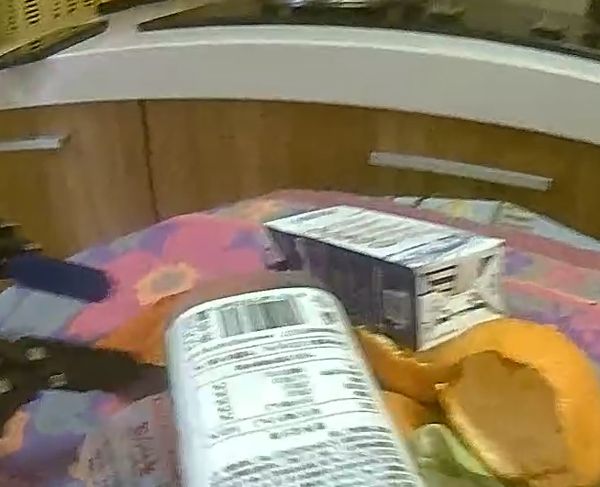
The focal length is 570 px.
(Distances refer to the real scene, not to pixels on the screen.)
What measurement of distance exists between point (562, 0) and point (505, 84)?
0.594 meters

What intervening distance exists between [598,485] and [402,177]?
336 millimetres

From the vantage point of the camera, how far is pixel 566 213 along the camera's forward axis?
428 millimetres

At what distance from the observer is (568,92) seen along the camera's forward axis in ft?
1.233

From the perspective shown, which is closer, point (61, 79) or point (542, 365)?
point (542, 365)

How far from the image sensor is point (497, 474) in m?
0.180

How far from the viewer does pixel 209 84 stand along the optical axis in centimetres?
48.0

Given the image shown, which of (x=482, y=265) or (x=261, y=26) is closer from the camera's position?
(x=482, y=265)

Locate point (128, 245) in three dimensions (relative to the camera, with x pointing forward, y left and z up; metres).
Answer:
(0.412, 0.128, 0.003)

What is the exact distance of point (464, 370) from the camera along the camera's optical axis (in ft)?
0.627

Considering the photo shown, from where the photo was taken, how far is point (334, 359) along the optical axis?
15.9 cm

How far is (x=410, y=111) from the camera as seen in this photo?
0.438 m

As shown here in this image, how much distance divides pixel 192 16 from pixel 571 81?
1.338 ft

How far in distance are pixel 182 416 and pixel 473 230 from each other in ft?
0.950

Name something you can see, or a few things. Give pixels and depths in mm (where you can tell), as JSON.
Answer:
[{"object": "clear labelled bottle", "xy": [323, 471]}, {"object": "white counter", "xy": [433, 59], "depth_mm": 404}]

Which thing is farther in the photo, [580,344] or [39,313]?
[39,313]

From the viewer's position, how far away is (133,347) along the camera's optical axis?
292mm

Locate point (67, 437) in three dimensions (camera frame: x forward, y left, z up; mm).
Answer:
(253, 119, -87)
